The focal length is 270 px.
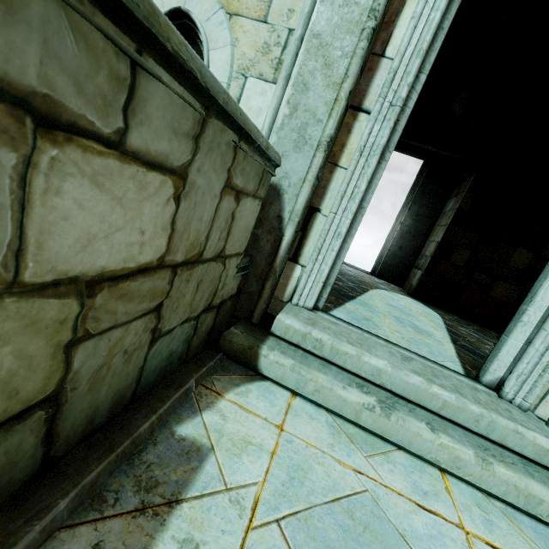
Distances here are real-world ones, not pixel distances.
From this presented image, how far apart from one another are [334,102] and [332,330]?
1.81 metres

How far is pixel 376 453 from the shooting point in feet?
5.99

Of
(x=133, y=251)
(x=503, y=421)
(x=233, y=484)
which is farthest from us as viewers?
(x=503, y=421)

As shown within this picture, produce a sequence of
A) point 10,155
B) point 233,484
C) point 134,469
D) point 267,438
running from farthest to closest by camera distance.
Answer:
point 267,438, point 233,484, point 134,469, point 10,155

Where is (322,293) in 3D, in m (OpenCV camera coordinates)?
(0.48, 0.19, 2.76)

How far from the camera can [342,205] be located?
2.46 metres

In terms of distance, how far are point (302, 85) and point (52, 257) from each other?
7.05ft

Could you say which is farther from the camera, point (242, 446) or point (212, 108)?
point (242, 446)

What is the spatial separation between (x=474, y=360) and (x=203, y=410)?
3690 millimetres

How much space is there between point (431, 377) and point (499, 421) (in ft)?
1.61

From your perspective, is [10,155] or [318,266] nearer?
[10,155]

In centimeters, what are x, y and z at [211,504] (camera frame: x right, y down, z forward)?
(-27, 98, 117)

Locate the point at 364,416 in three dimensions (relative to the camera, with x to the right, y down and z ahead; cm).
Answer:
(63, 99, 192)

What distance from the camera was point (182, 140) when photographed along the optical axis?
3.12ft

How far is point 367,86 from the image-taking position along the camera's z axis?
2326 millimetres

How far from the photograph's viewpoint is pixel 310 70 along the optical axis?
2084 millimetres

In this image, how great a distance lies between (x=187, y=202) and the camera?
3.72 ft

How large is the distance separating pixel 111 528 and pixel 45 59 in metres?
1.39

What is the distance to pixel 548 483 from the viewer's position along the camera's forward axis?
1.80 metres

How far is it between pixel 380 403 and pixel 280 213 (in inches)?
64.2

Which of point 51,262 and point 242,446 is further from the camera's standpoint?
point 242,446

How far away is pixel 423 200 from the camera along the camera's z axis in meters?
8.23

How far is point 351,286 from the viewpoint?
5559 millimetres
